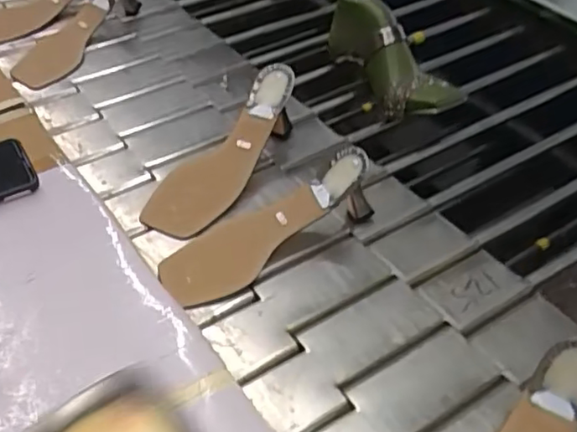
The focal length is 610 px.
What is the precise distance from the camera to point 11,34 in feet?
2.650

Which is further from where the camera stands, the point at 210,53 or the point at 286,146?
the point at 210,53

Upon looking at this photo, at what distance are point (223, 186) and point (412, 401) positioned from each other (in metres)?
0.272

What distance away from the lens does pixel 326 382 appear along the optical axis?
0.508 meters

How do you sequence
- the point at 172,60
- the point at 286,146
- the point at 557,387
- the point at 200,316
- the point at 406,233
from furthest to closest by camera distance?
the point at 172,60 → the point at 286,146 → the point at 406,233 → the point at 200,316 → the point at 557,387

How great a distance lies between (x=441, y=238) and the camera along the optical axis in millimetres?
638

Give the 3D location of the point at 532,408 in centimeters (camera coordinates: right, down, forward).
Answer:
(18.1, 14.6, 48.5)

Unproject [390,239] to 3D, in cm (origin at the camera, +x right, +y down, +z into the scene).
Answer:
(9.9, 2.4, 63.2)

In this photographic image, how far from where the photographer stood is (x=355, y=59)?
2.663 feet

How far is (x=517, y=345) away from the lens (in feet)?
1.826

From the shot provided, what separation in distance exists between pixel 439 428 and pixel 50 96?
57.1cm

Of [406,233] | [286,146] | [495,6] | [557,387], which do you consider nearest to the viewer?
[557,387]

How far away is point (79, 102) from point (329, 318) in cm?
41.3

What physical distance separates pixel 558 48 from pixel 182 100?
52.6 cm

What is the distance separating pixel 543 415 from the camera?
481 mm

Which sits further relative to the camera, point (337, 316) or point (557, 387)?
point (337, 316)

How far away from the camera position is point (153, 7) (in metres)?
0.893

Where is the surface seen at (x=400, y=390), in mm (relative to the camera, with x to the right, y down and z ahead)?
(90, 143, 510)

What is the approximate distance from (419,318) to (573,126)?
0.388 meters

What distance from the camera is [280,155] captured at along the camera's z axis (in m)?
0.713

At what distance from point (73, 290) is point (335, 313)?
23.4 cm

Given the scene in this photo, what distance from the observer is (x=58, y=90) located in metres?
0.741
